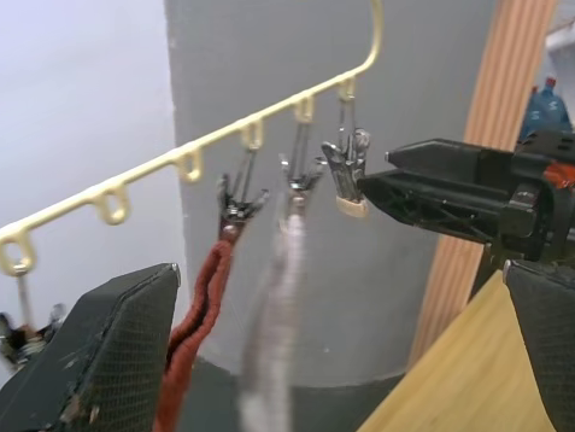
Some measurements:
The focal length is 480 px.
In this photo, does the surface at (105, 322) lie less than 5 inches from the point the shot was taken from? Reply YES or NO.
YES
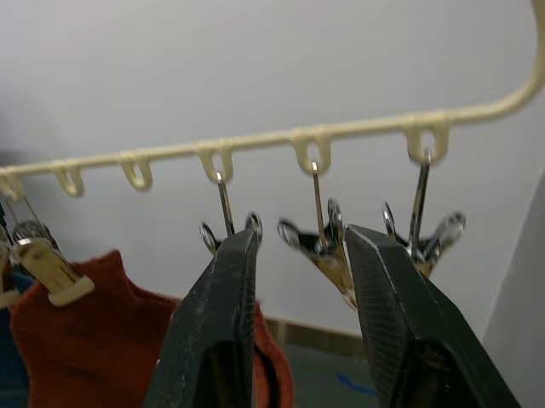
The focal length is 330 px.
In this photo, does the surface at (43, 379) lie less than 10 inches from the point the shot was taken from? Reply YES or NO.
YES
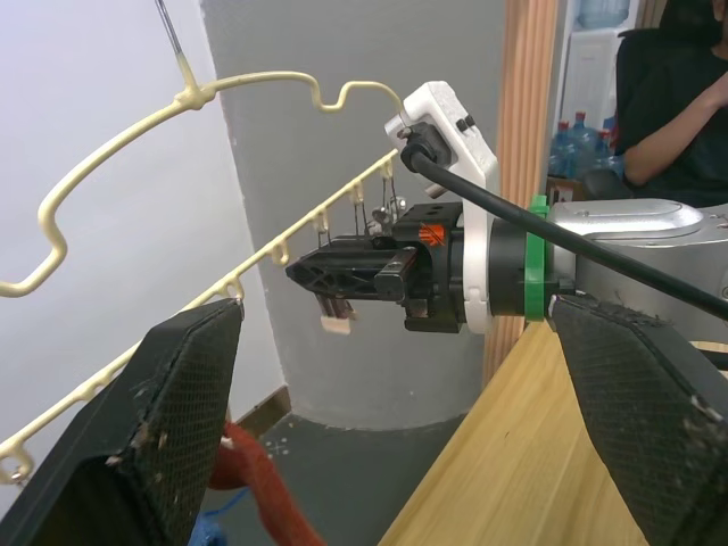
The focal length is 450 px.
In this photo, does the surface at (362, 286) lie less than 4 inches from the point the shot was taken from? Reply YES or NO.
NO
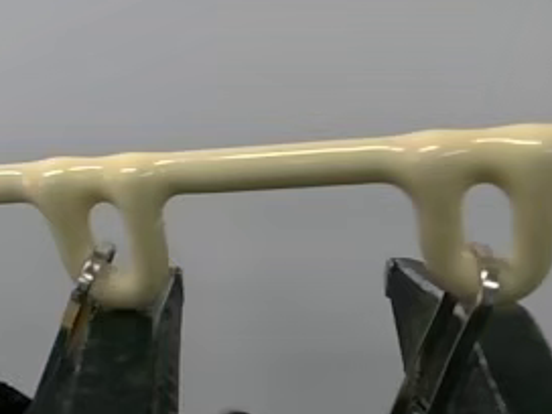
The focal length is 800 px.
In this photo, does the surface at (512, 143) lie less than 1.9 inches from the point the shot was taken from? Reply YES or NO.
NO
